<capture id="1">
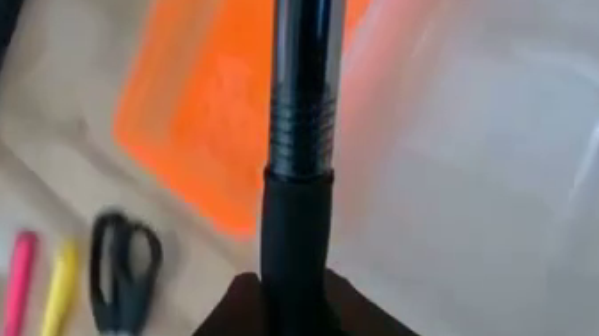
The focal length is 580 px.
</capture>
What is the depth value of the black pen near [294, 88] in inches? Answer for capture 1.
Approximately 3.3 in
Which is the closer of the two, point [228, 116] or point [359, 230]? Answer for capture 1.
Point [359, 230]
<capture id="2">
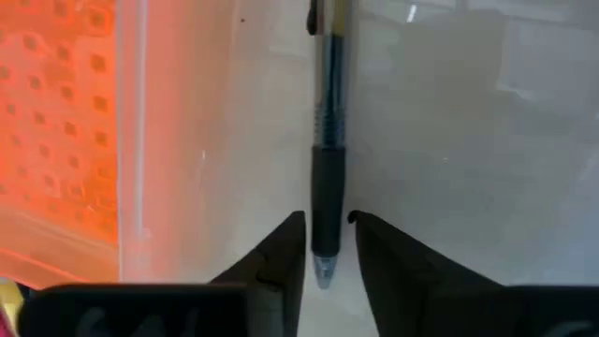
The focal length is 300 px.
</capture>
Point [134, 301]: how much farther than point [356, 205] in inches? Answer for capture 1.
Approximately 2.5 in
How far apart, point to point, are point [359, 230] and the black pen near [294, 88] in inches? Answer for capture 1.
Approximately 7.1 in
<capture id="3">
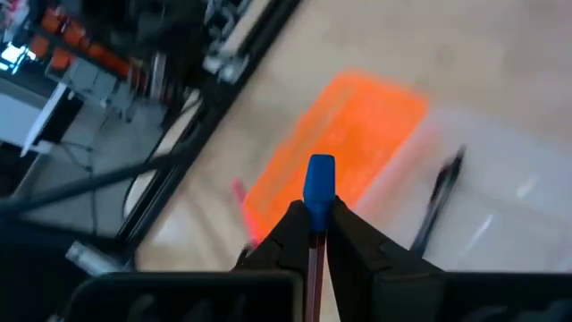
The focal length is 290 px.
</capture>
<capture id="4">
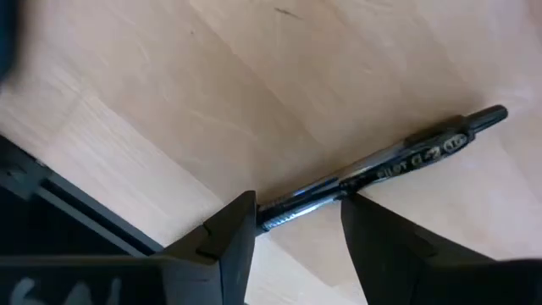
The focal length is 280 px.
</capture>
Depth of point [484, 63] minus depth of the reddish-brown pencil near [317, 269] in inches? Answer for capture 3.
Approximately 7.1 in
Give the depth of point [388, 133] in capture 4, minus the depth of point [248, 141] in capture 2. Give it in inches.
-1.3 in
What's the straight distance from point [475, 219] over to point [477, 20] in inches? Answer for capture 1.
Approximately 3.1 in
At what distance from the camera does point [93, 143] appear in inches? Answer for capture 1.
Approximately 15.2 in
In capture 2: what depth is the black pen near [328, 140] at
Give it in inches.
Approximately 3.7 in
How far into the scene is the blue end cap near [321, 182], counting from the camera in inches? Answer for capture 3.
Approximately 3.9 in
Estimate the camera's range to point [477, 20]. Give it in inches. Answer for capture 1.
Approximately 9.6 in
